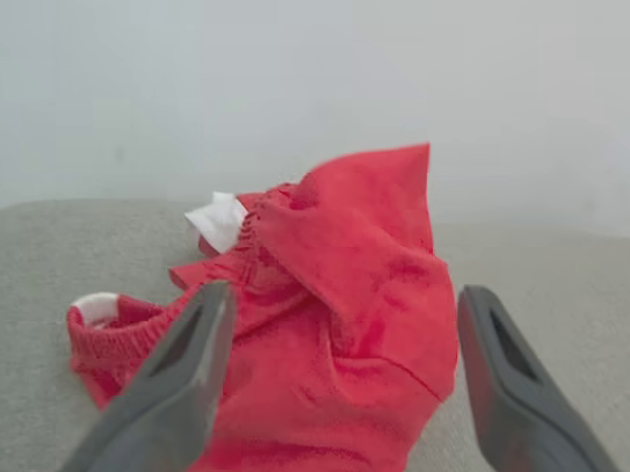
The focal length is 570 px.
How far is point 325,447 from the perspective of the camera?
0.191 m

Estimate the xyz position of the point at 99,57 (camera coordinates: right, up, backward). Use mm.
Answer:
(-201, 167, -549)

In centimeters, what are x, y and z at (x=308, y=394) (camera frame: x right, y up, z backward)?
(-0.2, -5.1, -18.1)

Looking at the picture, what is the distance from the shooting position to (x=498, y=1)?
2.109 feet

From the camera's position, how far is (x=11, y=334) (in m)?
0.273

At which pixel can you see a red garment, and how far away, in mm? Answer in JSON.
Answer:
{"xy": [318, 360], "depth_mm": 182}

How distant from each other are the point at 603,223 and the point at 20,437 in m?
0.928

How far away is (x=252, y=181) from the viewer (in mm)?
675

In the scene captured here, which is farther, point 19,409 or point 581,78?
point 581,78

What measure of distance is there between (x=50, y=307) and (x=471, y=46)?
556mm

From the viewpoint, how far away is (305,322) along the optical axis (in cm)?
18.8

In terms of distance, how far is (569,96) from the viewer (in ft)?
2.477

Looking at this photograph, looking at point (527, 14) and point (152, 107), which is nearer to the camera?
point (152, 107)

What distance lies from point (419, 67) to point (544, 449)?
0.636m

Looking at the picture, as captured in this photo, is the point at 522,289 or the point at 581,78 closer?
the point at 522,289

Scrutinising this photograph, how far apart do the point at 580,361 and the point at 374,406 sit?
0.672 feet

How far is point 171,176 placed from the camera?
0.640 metres

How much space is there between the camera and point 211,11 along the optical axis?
55.7 cm
